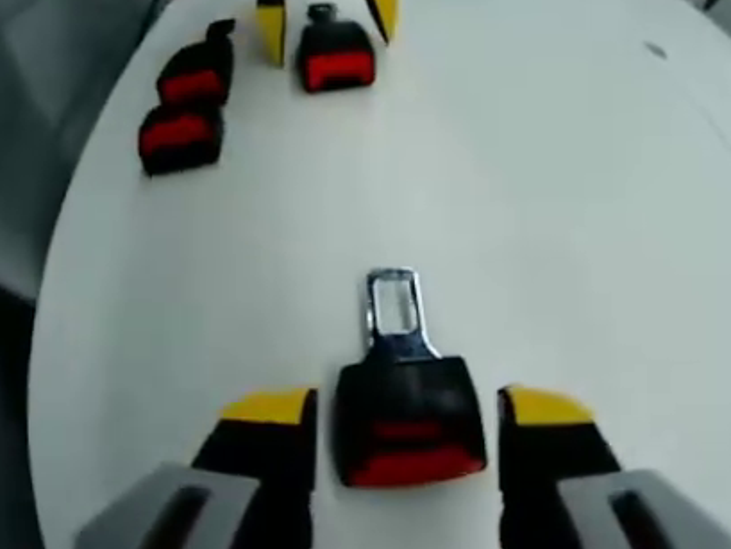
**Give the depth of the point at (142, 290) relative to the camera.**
That's 16.6 cm.

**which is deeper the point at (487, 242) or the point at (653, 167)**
The point at (653, 167) is the farther one.

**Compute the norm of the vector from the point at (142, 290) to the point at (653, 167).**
It comes to 33.1 cm.

